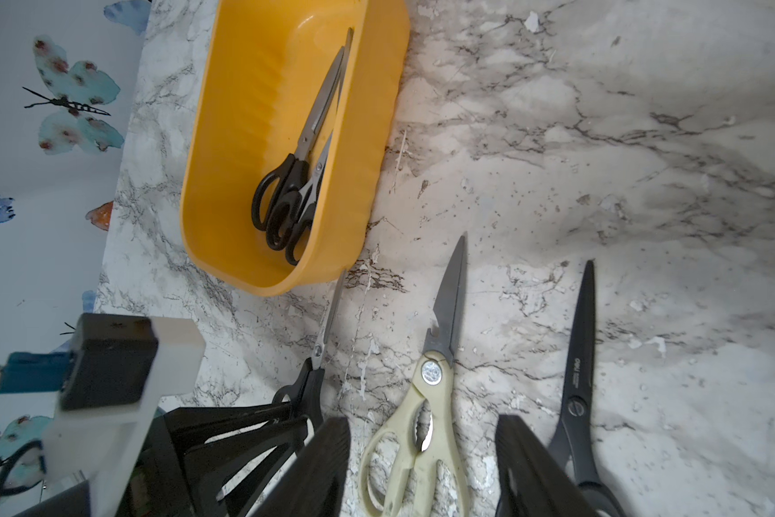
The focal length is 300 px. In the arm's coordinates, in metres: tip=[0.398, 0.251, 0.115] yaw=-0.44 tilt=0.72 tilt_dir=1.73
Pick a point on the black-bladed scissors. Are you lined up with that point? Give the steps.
Black-bladed scissors: at (570, 443)
Going straight down, the gripper lands at: (490, 369)
Offset right in the image: about 0.043 m
Offset up in the image: about -0.031 m
Image right, in the arm's axes = (cos(yaw), sin(yaw)) = (cos(-0.44), sin(-0.44)) = (0.905, -0.426)
Image up, in the arm's axes = (-sin(yaw), cos(yaw)) = (0.426, 0.905)
Move = offset right * image right + offset up * image up = 0.043 * (0.905, -0.426) + (-0.031) * (0.426, 0.905) = (0.026, -0.046) m
Target = tip + move = (0.398, 0.251) + (0.026, -0.046) = (0.424, 0.205) m
Length of the move = sqrt(0.026^2 + (-0.046)^2) = 0.053 m
Lined up (within 0.02 m)? 0.053 >= 0.02, so no
